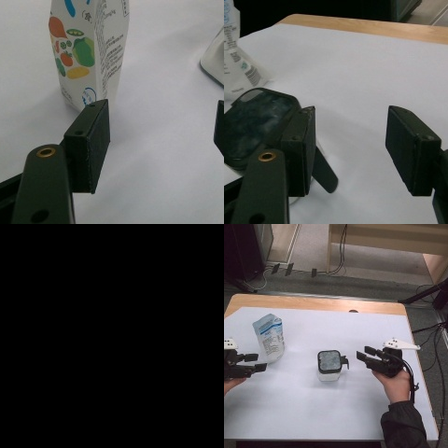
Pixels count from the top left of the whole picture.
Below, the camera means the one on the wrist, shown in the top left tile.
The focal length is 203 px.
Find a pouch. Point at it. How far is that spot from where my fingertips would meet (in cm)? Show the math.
Where the fingertips would meet: at (161, 123), depth ≈ 11.2 cm
Pouch: at (88, 49), depth ≈ 13.1 cm
Forward = object depth - fingertip depth = 13.1 - 11.2 = 1.9 cm
Right of the fingertips ≈ -4.6 cm
Down from the fingertips ≈ -4.7 cm
Total distance = √(forward² + right² + down²) = √(1.9² + (-4.6)² + (-4.7)²) = 6.8 cm
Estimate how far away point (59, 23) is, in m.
0.133
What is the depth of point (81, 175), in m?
0.075
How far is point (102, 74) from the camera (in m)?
0.146
